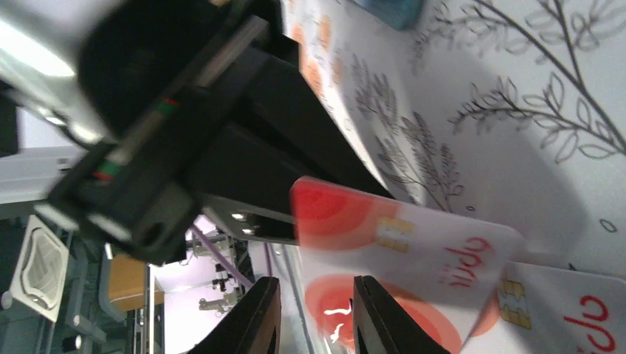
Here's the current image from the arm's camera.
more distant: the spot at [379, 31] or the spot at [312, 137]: The spot at [379, 31].
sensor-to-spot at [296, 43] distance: 5.1in.
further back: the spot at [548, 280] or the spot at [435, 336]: The spot at [435, 336].
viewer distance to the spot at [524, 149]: 2.9in.
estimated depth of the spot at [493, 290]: 3.3in.
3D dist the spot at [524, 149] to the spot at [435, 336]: 2.4in.
